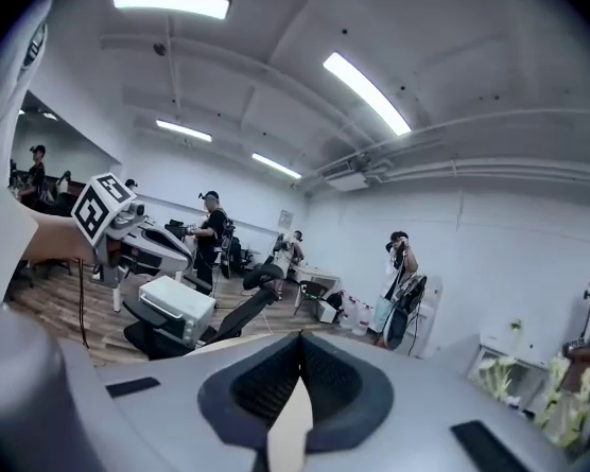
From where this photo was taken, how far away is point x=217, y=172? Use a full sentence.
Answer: The depth of point x=217, y=172 is 12.6 ft.
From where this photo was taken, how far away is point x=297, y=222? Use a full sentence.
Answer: The depth of point x=297, y=222 is 16.2 ft.
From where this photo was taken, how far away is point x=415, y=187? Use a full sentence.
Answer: The depth of point x=415, y=187 is 7.7 ft.
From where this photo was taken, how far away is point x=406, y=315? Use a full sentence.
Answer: The depth of point x=406, y=315 is 4.3 ft.
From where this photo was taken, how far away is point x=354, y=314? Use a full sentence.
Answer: The depth of point x=354, y=314 is 7.9 ft.
